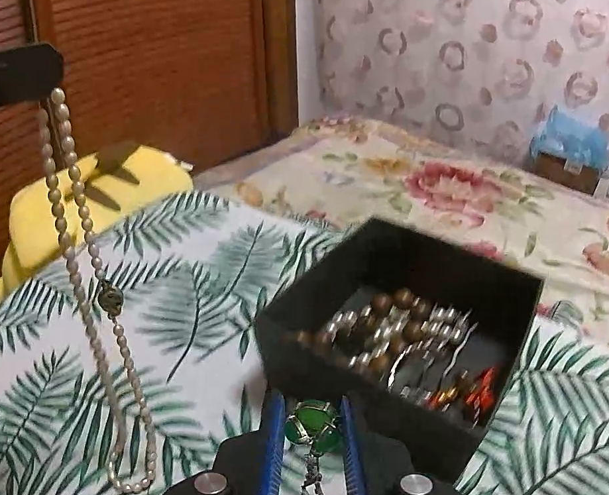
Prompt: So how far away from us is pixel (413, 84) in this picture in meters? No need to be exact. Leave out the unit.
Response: 1.93

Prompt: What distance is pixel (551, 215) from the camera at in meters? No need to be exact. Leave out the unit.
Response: 0.97

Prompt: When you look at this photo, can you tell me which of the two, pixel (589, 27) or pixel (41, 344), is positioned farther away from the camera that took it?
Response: pixel (589, 27)

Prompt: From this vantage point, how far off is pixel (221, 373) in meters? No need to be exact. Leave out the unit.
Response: 0.25

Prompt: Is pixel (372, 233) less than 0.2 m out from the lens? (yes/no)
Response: no

